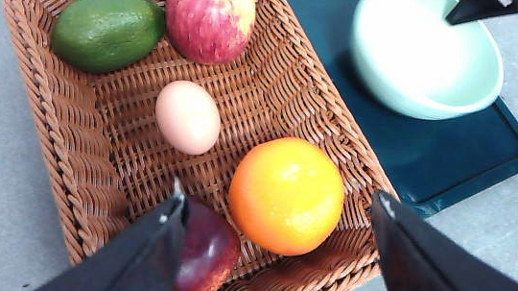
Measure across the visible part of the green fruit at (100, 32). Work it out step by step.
Real size ≈ 8.4 cm
Edges: (54, 49), (163, 10)
Size in the image = √((163 - 54)² + (49 - 10)²) = 116 px
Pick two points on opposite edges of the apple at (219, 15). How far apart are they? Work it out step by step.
Real size ≈ 6.7 cm
Edges: (166, 15), (254, 15)
Size in the image = 254 - 166 = 88 px
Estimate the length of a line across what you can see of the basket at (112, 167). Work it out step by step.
Real size ≈ 19.7 cm
Edges: (49, 173), (338, 96)
Size in the image = √((338 - 49)² + (173 - 96)²) = 299 px
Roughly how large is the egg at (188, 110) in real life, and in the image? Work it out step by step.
Real size ≈ 5.4 cm
Edges: (188, 81), (188, 153)
Size in the image = 153 - 81 = 72 px
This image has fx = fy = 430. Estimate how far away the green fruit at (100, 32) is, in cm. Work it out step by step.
Depth = focal length · real size / size in the image = 430 · 8.4 / 116 = 31.1 cm
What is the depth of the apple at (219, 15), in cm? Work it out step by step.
Depth = focal length · real size / size in the image = 430 · 6.7 / 88 = 32.7 cm
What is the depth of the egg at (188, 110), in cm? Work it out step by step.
Depth = focal length · real size / size in the image = 430 · 5.4 / 72 = 32.2 cm
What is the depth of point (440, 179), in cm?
38.1
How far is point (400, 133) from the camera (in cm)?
39.7
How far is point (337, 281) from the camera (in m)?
0.27
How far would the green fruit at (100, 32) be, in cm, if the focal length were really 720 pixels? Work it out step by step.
Depth = focal length · real size / size in the image = 720 · 8.4 / 116 = 52.1 cm
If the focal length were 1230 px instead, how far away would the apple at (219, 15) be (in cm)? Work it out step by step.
Depth = focal length · real size / size in the image = 1230 · 6.7 / 88 = 93.6 cm
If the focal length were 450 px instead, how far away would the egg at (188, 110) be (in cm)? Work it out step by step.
Depth = focal length · real size / size in the image = 450 · 5.4 / 72 = 33.8 cm
